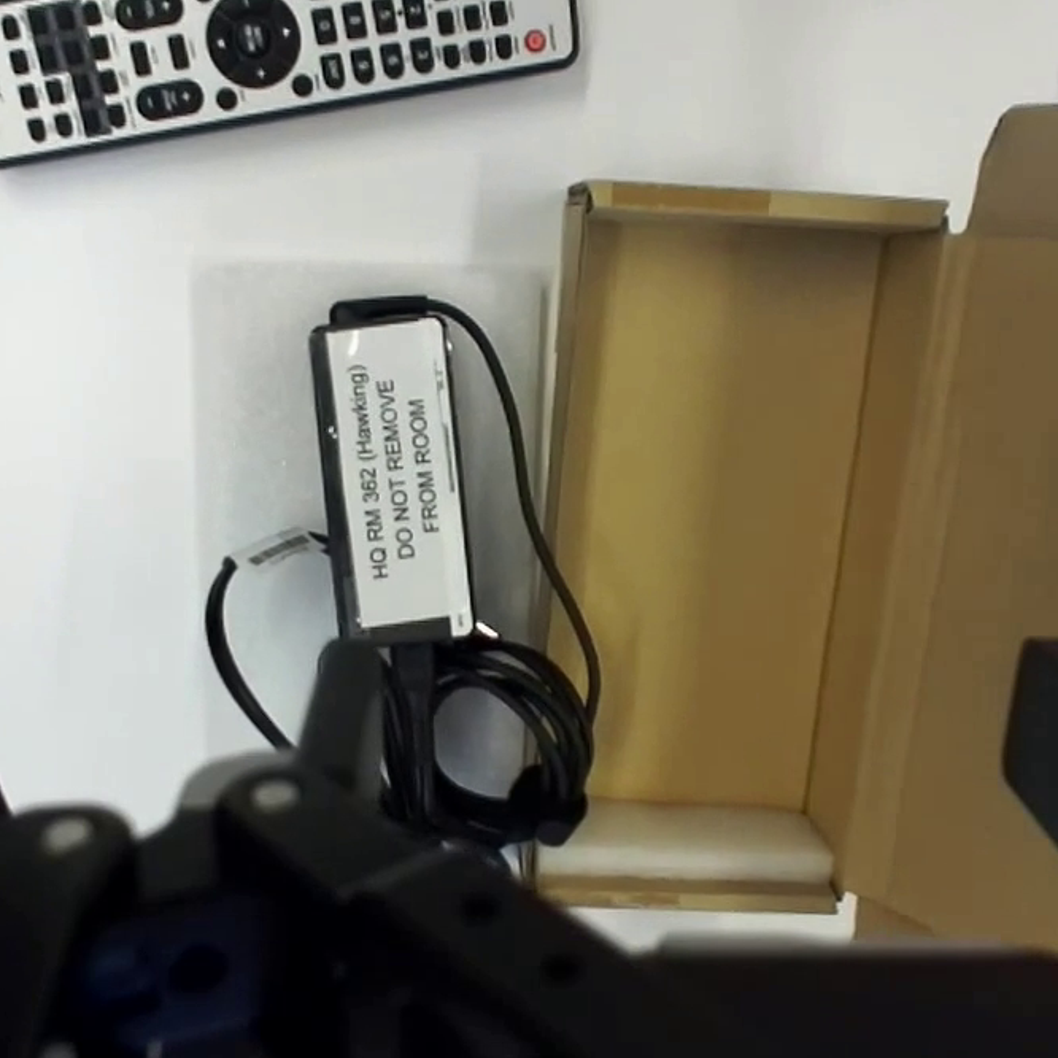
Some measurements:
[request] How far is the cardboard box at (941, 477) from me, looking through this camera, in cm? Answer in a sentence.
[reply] The range from the camera to the cardboard box at (941, 477) is 39.1 cm.
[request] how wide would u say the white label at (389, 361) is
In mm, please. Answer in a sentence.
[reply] Side to side, the width of the white label at (389, 361) is about 41 mm.
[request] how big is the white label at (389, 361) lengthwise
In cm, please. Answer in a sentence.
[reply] Tip to tip, the white label at (389, 361) measures about 10.2 cm.
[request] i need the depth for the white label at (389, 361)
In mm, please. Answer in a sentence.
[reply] The camera sees the white label at (389, 361) at a depth of 399 mm.
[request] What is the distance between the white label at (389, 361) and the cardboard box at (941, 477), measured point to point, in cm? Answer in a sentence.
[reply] As the crow flies, the white label at (389, 361) to the cardboard box at (941, 477) is 19.0 cm.
